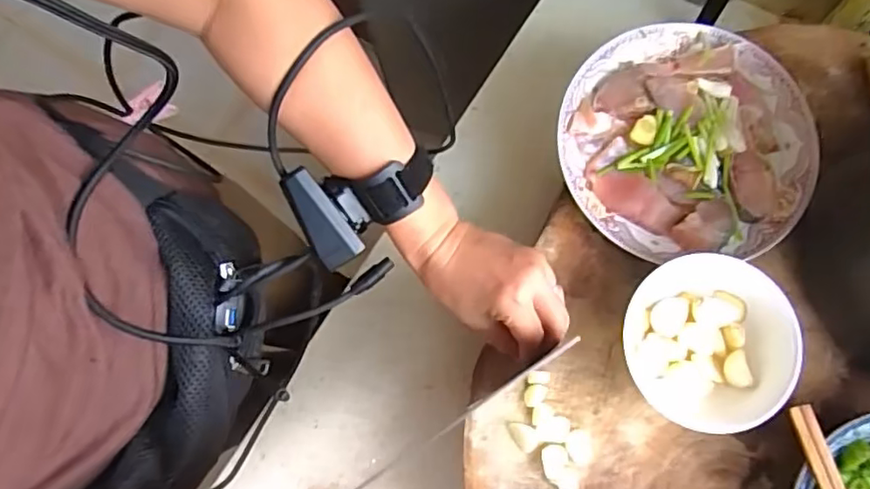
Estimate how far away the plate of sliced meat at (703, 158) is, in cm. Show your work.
Edge pixels: (555, 143), (819, 143)
Actual size ~ 21.3 cm
Size in the image = 819 - 555 = 264 px
Focal length ~ 620 px
Depth = focal length * actual size / size in the image = 620 * 21.3 / 264 = 50.0 cm
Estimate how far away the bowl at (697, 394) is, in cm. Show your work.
Edge pixels: (713, 253), (713, 435)
Actual size ~ 13.2 cm
Size in the image = 435 - 253 = 182 px
Depth = focal length * actual size / size in the image = 620 * 13.2 / 182 = 45.0 cm
